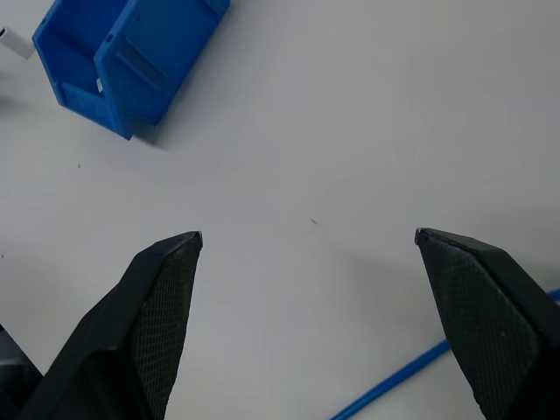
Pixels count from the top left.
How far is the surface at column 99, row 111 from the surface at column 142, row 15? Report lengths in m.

About 0.077 metres apart.

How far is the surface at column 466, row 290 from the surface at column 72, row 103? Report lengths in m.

About 0.309 metres apart.

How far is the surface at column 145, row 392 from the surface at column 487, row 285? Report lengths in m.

About 0.068 metres apart.

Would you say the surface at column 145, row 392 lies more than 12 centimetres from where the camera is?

nope

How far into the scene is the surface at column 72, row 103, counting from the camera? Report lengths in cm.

Approximately 27.9 centimetres.

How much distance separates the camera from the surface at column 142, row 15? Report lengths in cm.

Close to 22.6 centimetres.

